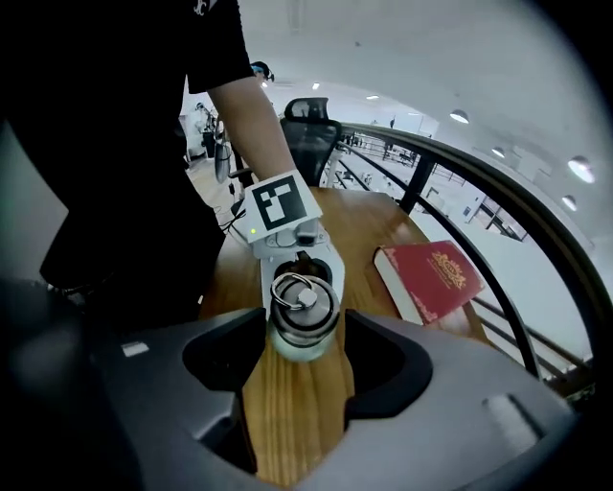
Quick one: depth of the steel lid located at x=303, y=304? In inches, please. Number only.
Answer: 3.7
Is the separation between pixel x=216, y=259 and the camera under 20 in?
Answer: yes
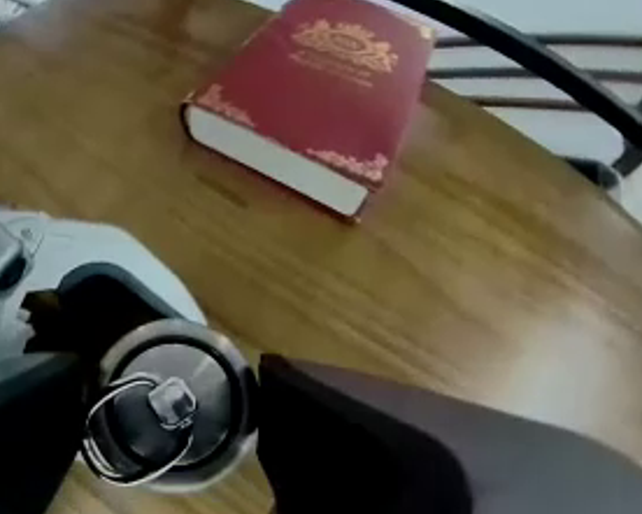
Quick one: depth of the lid located at x=163, y=410? In inches, please. Number only.
Answer: 3.4
Is the separation between pixel x=380, y=75 and the camera under 20 in?
Answer: yes
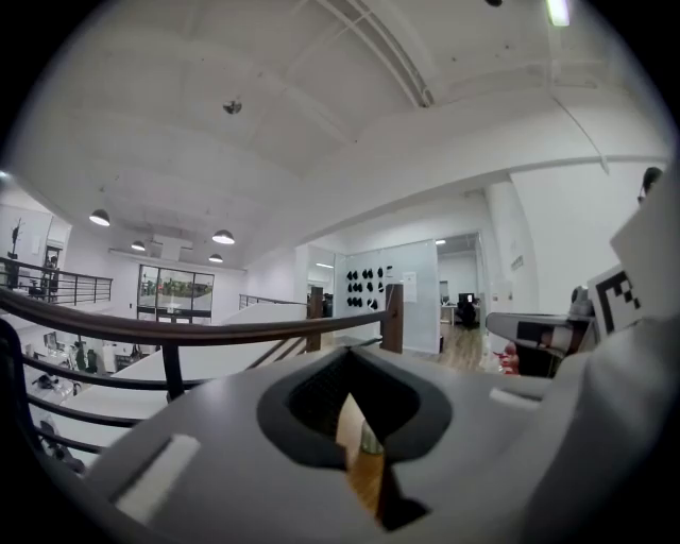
Quick one: depth of pixel x=391, y=135? In inches, please. Number only.
Answer: 65.5
Is the separation between pixel x=214, y=299 and the camera under 100 in?
Answer: no
